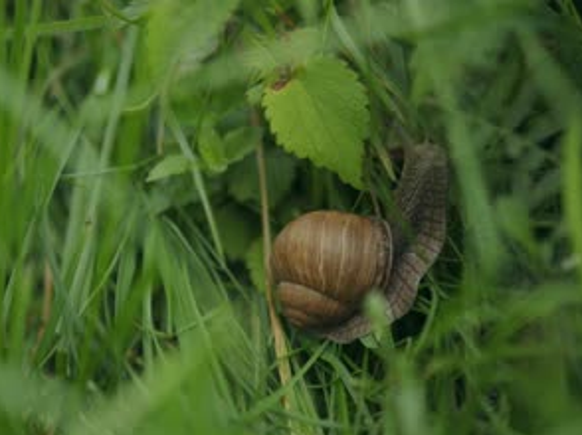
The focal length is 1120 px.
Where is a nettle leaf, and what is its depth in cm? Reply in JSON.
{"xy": [321, 117], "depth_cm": 34.0}
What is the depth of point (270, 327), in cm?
37.5
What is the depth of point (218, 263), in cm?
38.8
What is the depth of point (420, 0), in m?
0.32
